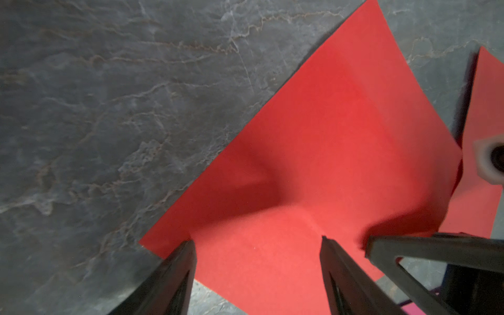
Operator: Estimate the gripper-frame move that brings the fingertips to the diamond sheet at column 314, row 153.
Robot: 1.6 inches to the right; 1.4 inches up; 1.7 inches forward.
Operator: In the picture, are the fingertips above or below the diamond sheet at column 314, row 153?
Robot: Below.
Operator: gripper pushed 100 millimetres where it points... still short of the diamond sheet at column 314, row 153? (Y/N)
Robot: N.
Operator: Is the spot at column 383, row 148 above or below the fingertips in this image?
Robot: Above.
